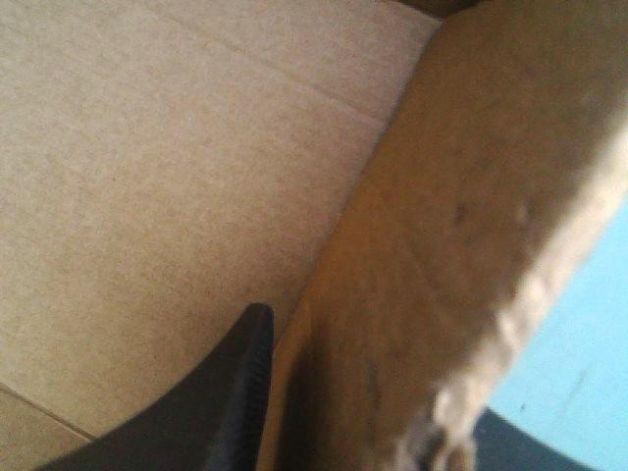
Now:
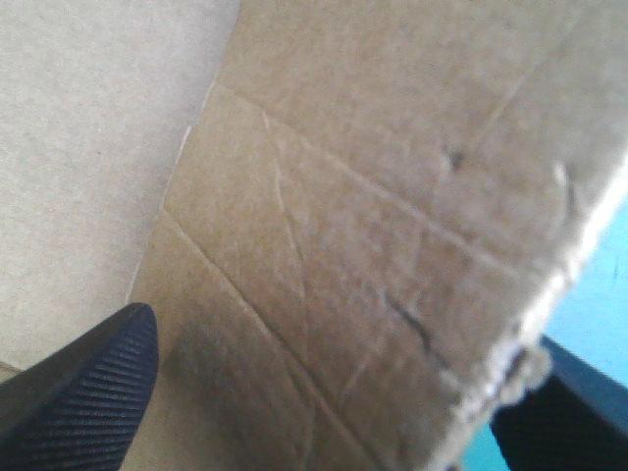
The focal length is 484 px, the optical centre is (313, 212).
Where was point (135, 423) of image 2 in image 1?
on the gripper
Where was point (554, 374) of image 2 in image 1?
on the gripper
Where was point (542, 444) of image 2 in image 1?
on the gripper
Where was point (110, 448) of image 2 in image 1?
on the gripper
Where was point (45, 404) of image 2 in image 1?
on the gripper
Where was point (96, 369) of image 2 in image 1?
on the gripper
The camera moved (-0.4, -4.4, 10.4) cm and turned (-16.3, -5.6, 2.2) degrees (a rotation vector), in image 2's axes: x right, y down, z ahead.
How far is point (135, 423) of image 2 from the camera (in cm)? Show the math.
Same point in image 1: it moves with the camera, so can't triangulate
Depth by eye: about 11.0 cm
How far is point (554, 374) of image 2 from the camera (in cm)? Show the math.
Same point in image 1: it moves with the camera, so can't triangulate
Depth by eye: about 8.9 cm
